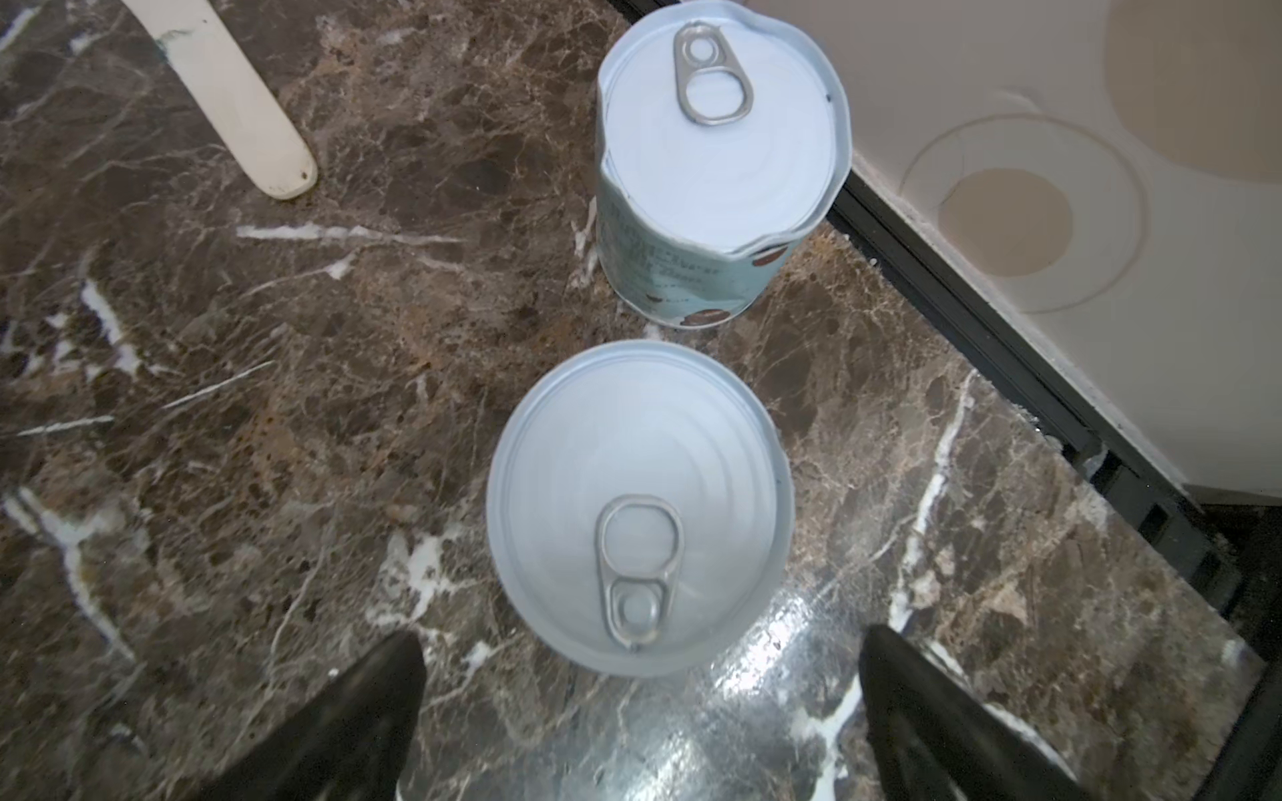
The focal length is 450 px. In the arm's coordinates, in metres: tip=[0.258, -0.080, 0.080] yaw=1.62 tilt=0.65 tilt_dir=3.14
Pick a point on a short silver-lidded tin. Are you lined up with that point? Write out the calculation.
Short silver-lidded tin: at (639, 509)
Spot straight below the gripper: (633, 633)
Gap right in the picture ~ 0.001 m
Gap up in the picture ~ 0.027 m
Picture right, in the arm's axes = (cos(yaw), sin(yaw)) = (cos(1.62), sin(1.62)) = (-0.049, 0.999)
Picture up, in the arm's axes = (-sin(yaw), cos(yaw)) = (-0.999, -0.049)
Move = gap right * picture right + gap up * picture up = 0.001 * (-0.049, 0.999) + 0.027 * (-0.999, -0.049) = (-0.027, 0.000) m
New position = tip + move = (0.258, -0.080) + (-0.027, 0.000) = (0.231, -0.080) m
Distance to move = sqrt((-0.027)**2 + 0.000**2) = 0.027 m
Lined up (within 0.02 m)? 0.027 >= 0.02, so no
